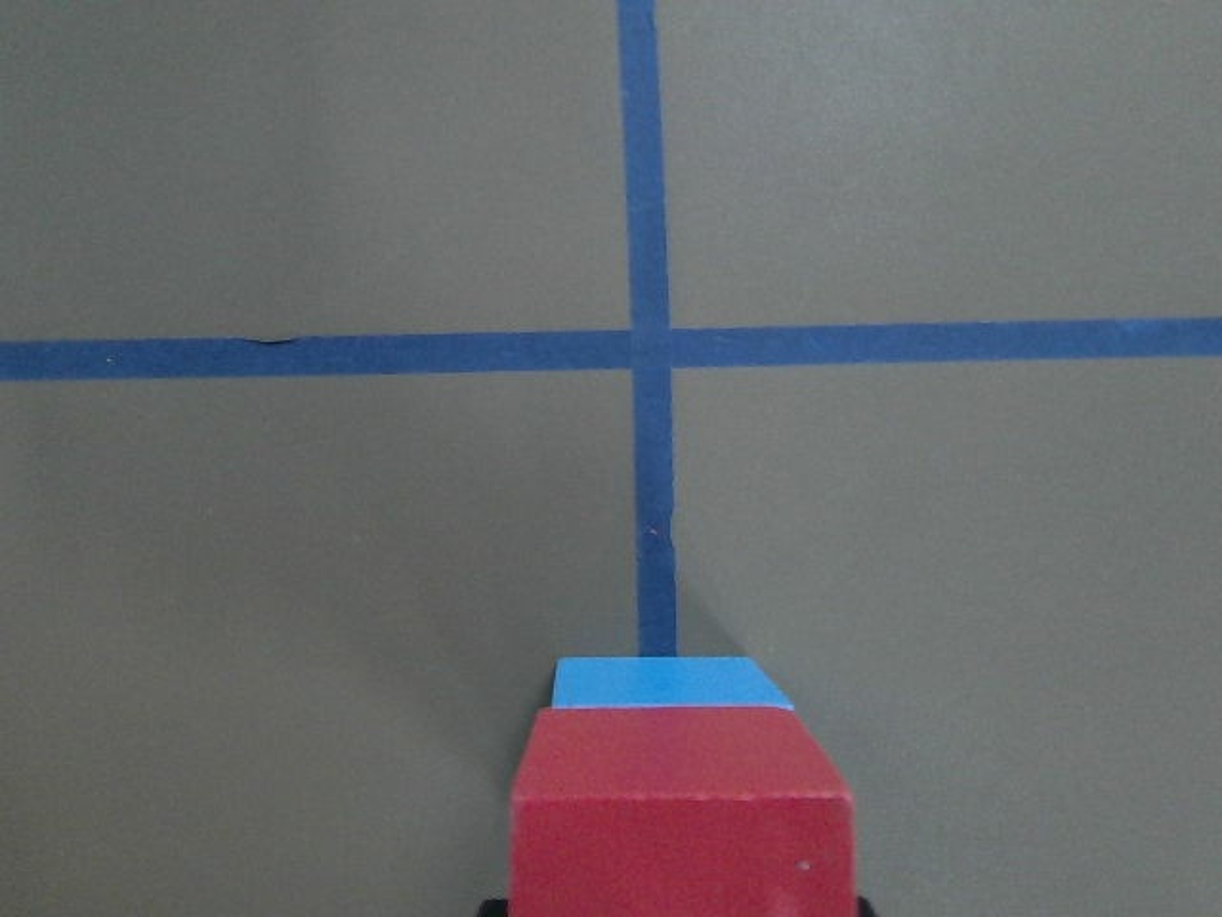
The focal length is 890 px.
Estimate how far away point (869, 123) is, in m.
0.228
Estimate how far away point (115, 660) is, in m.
0.225
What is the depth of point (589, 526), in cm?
22.7
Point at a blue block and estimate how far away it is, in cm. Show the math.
Location: (600, 669)
Edge pixels: (554, 682), (772, 682)
Apparent size = 772 − 554 = 218 px
Real size ≈ 5.0 cm
Distance from the camera = focal length × real size ÷ apparent size = 890 × 5.0 ÷ 218 = 20.4 cm
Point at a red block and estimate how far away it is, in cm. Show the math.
Location: (673, 810)
Edge pixels: (514, 811), (852, 811)
Apparent size = 852 − 514 = 338 px
Real size ≈ 5.0 cm
Distance from the camera = focal length × real size ÷ apparent size = 890 × 5.0 ÷ 338 = 13.2 cm
